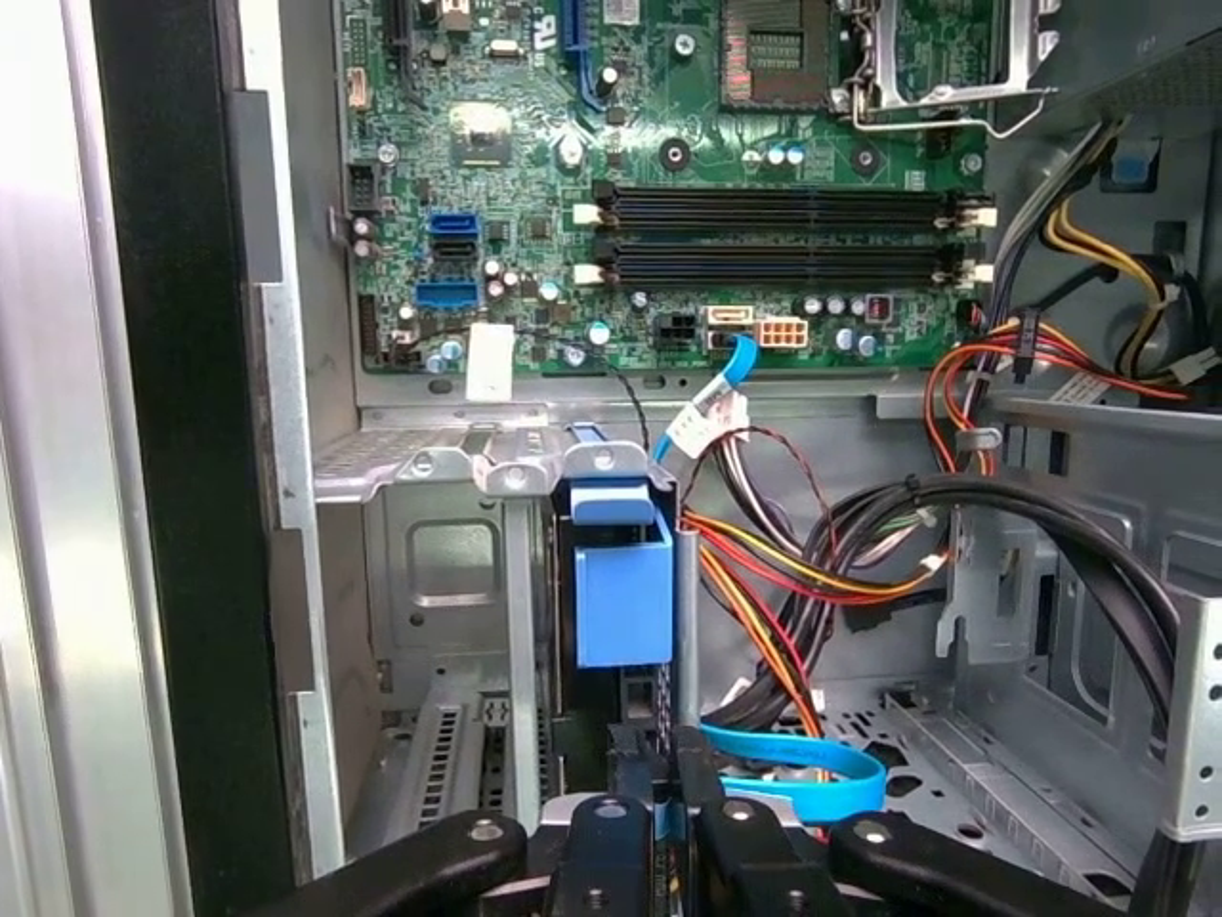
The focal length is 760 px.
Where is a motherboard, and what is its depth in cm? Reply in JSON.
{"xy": [638, 182], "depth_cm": 28.2}
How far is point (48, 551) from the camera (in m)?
0.295
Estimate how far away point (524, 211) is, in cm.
27.9
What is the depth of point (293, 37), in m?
0.224
